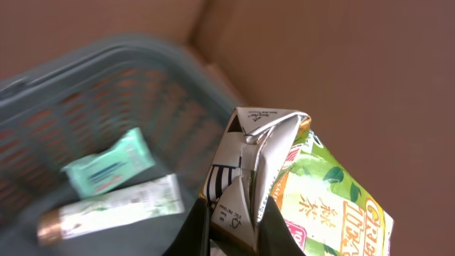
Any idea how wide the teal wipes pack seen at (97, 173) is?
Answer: 6.2 cm.
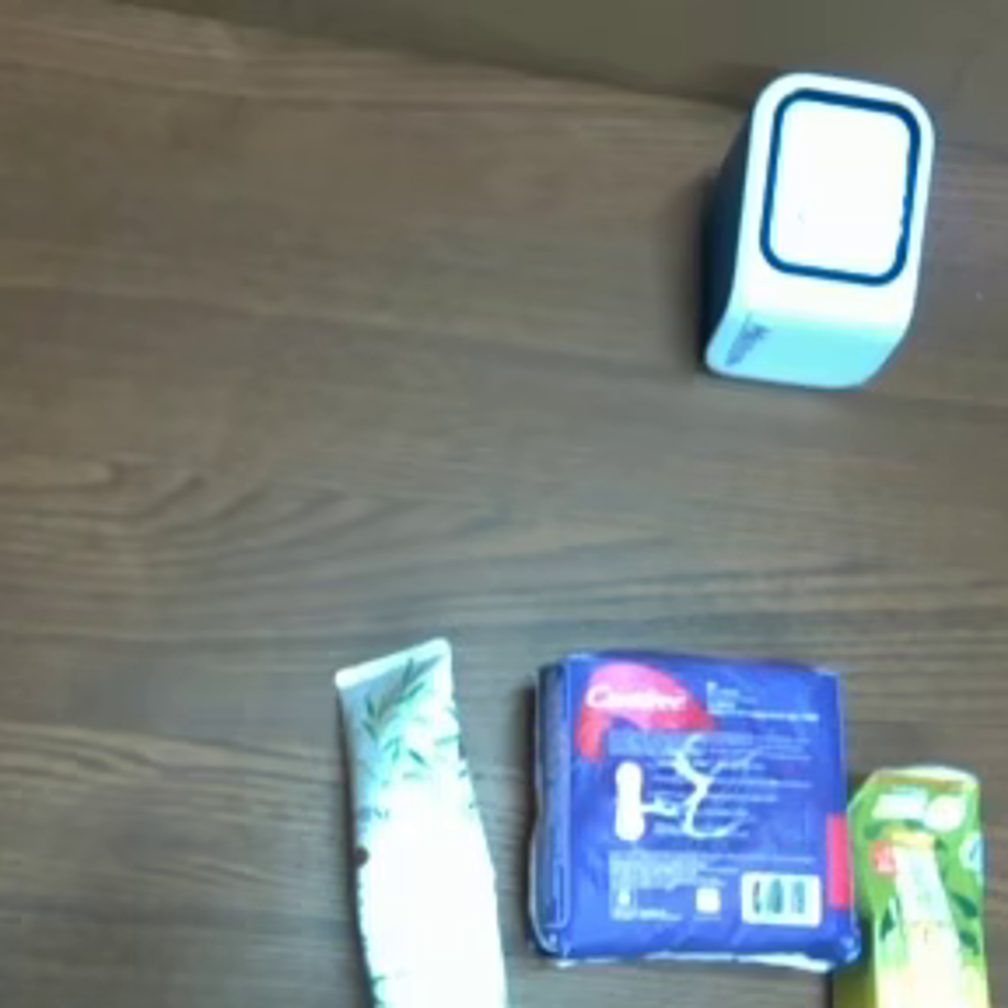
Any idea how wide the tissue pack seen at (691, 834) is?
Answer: 12.4 cm.
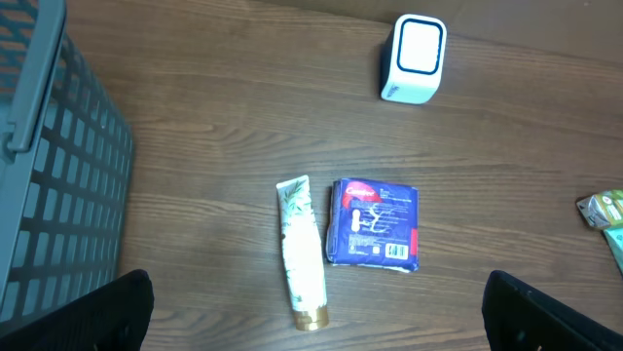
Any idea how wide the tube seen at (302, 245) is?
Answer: 5.2 cm.
